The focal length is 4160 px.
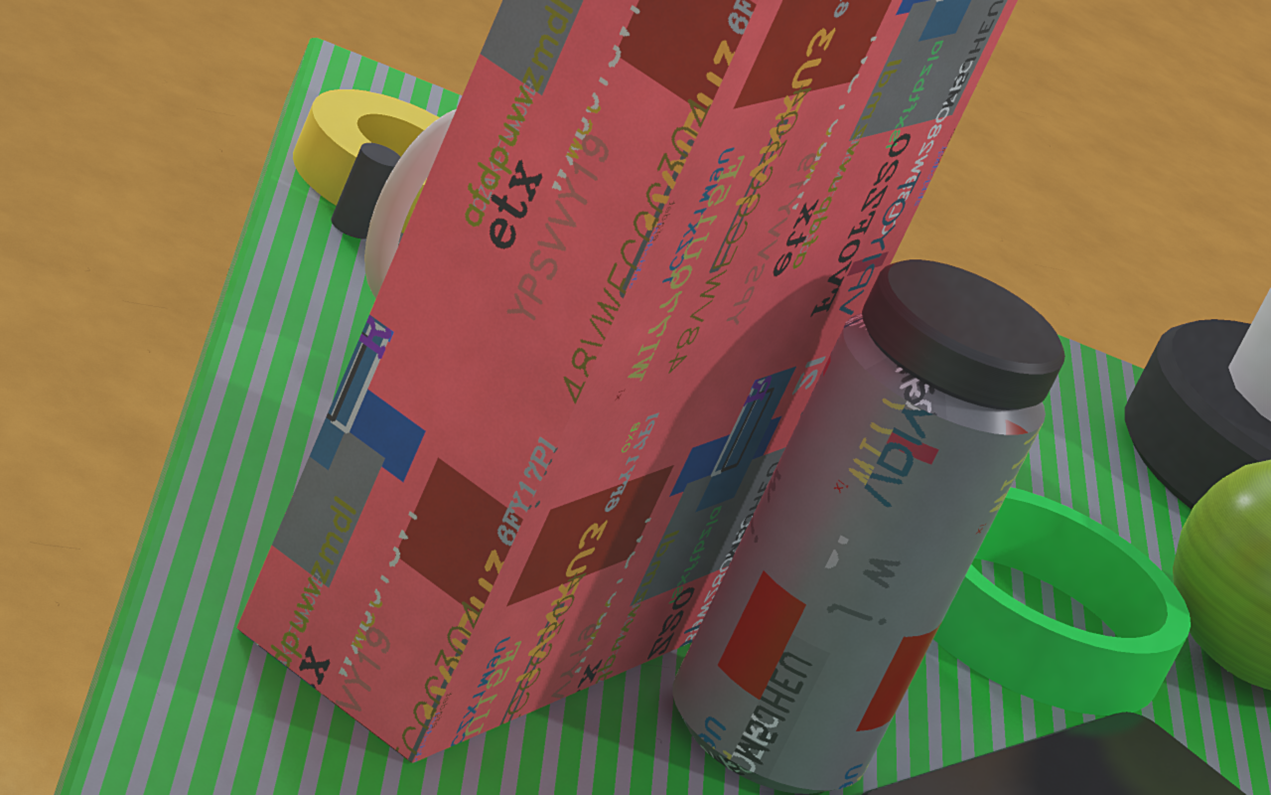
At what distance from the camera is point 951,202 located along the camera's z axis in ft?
11.360

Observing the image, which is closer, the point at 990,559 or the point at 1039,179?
the point at 990,559

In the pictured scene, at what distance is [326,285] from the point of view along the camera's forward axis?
1331 millimetres

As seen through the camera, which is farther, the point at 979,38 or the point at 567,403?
the point at 979,38

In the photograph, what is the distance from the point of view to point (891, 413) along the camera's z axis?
3.648 ft

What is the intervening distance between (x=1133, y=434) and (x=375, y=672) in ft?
1.471

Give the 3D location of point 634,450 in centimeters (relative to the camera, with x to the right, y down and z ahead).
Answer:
(0.0, 1.4, 110.2)

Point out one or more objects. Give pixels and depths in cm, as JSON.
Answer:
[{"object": "cap", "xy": [363, 189], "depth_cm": 136.3}]

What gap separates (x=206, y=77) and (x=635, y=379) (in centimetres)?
203.9

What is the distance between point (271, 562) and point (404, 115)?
341 millimetres

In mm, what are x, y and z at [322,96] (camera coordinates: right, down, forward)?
(-106, -102, 1411)

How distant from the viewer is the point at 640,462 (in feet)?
3.645

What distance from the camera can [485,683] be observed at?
1.110 metres

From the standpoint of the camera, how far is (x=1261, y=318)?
1.467 metres

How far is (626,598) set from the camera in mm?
1158

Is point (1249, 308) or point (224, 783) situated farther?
point (1249, 308)

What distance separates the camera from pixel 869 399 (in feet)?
3.658

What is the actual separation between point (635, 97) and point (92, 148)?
1906 millimetres
